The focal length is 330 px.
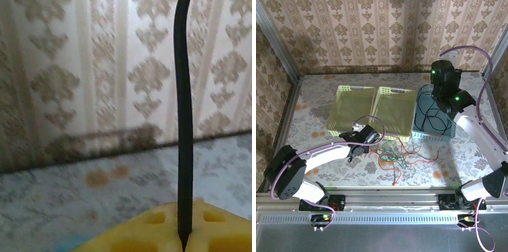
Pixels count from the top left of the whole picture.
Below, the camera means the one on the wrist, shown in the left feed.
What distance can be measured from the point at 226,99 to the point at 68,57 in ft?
0.963

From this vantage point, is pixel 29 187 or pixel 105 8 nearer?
pixel 105 8

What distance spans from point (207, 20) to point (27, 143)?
0.348m

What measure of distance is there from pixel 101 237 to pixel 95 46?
1.342 ft

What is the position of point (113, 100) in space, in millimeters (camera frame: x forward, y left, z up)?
(535, 19, 41)

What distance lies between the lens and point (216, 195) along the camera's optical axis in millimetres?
540

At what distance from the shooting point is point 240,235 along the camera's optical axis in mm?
71

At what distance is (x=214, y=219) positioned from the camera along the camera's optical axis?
0.261ft

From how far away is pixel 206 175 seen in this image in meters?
0.569

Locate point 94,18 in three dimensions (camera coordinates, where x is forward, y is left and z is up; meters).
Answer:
(0.431, 0.042, 0.142)

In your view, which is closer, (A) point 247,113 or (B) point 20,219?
(B) point 20,219

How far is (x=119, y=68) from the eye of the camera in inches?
19.40

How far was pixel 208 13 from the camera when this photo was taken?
17.83 inches

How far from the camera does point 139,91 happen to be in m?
0.530

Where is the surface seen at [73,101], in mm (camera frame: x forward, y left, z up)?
(520, 79, 38)

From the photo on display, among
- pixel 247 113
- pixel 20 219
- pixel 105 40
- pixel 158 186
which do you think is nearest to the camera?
pixel 105 40

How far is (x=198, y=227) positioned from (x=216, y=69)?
0.486m

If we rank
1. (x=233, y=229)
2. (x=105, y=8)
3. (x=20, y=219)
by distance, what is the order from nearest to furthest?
(x=233, y=229) < (x=105, y=8) < (x=20, y=219)

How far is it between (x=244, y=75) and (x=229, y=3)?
0.148m

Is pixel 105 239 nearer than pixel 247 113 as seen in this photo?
Yes

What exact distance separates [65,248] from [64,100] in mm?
214

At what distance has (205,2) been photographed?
1.441 ft

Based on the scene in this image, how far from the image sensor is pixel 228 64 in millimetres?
525
